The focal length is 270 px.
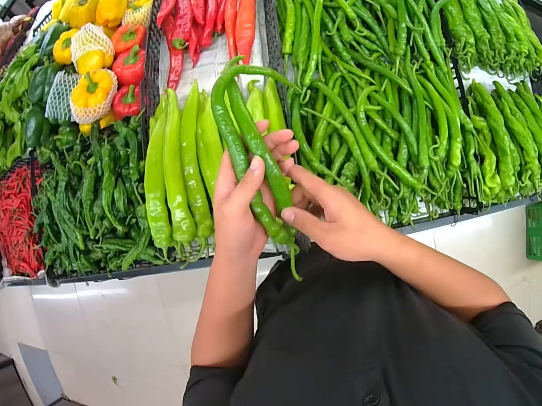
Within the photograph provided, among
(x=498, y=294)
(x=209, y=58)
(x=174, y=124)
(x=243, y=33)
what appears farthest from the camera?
(x=209, y=58)

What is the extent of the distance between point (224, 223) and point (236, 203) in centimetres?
2.5

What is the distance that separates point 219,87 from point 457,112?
1.403ft

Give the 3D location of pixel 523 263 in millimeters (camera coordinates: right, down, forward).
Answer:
(1801, 449, 1244)

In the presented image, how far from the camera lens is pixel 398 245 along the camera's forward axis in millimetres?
263

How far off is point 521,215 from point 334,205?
196.1cm

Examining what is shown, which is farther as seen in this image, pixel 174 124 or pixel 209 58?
pixel 209 58

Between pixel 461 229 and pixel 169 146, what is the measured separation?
163.4 cm

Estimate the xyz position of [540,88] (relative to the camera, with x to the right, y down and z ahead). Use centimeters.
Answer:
(79.8, -37.8, 43.8)

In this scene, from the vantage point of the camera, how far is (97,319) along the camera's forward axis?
1489 mm

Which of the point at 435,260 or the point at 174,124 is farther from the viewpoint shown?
the point at 174,124

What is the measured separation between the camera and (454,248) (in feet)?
4.419

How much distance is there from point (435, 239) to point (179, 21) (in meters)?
1.585

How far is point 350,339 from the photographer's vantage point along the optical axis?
0.208 meters

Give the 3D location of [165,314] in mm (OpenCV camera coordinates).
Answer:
(-670, 657, 1440)

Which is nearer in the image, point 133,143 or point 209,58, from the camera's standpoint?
point 133,143

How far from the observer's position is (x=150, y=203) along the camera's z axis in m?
0.421

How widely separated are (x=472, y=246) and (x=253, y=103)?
5.411ft

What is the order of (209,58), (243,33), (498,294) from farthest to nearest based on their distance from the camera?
1. (209,58)
2. (243,33)
3. (498,294)

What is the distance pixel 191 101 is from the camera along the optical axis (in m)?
0.432

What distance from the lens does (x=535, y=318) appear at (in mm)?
1237

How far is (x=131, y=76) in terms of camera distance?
0.479 m

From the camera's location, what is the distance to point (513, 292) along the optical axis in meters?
1.328
